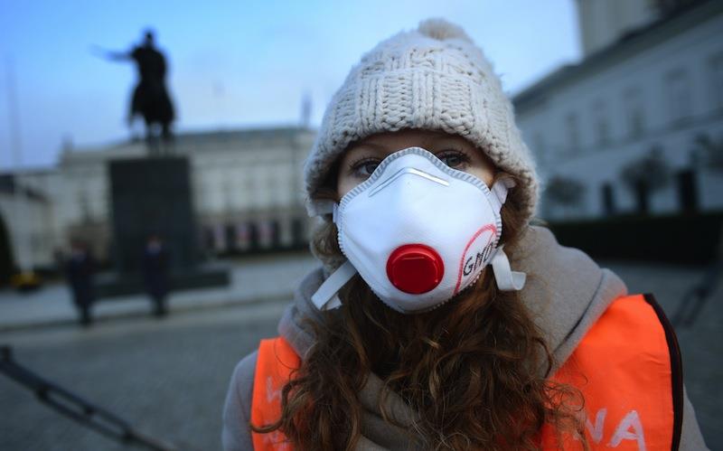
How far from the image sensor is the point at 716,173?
2238 cm

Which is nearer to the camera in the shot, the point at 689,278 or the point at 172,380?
the point at 172,380

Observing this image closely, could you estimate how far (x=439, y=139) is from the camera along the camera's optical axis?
118 cm

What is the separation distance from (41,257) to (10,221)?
543 centimetres

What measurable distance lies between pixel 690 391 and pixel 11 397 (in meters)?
5.99

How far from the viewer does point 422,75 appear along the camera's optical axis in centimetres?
116

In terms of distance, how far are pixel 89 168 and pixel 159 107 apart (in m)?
47.3

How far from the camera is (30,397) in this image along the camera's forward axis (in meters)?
5.14

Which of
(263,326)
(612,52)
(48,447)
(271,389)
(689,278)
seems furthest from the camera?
(612,52)

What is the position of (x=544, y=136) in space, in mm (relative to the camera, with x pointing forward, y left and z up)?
(38812, -13283, 6494)

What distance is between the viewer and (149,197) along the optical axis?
41.8 feet

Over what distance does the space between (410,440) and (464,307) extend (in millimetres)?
286

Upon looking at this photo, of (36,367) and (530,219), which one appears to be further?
(36,367)

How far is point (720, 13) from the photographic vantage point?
23.2 metres

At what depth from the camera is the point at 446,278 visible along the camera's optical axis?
1050 millimetres

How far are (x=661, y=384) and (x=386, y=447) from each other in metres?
0.56

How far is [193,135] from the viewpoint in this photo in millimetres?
63812

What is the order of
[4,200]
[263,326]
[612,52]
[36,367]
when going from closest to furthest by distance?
[36,367], [263,326], [612,52], [4,200]

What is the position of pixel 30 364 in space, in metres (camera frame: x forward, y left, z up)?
(6.70, 4.15, -1.74)

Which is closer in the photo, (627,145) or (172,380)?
(172,380)

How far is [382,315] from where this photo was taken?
120cm

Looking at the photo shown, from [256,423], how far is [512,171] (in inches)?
31.5

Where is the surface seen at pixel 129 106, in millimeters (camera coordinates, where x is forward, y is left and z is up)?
(13117, 5686, 2926)
